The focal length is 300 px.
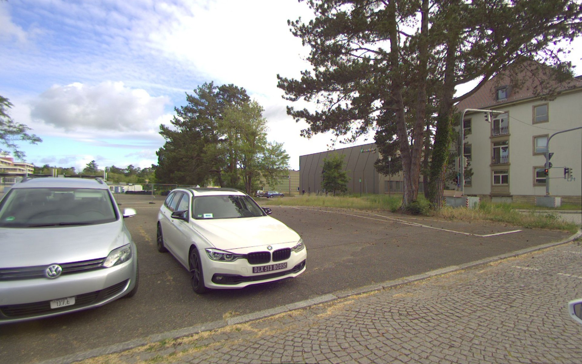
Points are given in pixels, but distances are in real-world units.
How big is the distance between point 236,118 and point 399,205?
2959 centimetres

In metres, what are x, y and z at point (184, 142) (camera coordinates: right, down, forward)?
(-16.93, -6.28, 46.36)

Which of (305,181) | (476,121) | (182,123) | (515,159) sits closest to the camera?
(515,159)

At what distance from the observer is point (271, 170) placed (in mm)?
44172

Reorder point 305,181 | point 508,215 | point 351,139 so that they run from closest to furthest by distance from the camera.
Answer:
point 508,215 < point 351,139 < point 305,181

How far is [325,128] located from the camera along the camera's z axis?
572 inches

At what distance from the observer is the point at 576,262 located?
6.29 m

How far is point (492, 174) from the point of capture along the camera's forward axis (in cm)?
4024

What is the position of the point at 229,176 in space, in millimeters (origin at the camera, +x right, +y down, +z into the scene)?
(-9341, -1135, 43676)

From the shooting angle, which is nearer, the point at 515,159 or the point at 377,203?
the point at 377,203

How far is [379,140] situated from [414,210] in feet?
99.4

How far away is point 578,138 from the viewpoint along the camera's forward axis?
31525 mm

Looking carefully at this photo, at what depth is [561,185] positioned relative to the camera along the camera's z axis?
32688 millimetres

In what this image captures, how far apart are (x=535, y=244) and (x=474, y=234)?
1655 millimetres

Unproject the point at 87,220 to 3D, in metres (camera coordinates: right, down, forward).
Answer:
(-2.75, 0.46, 3.99)

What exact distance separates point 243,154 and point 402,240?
37135mm

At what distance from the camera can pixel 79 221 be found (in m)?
3.90

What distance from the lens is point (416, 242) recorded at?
8.16 metres

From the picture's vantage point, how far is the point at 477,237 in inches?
362

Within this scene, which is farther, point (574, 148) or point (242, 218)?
point (574, 148)

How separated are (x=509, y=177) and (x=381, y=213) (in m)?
31.1

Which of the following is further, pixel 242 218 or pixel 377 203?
pixel 377 203

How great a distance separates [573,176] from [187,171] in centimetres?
4684
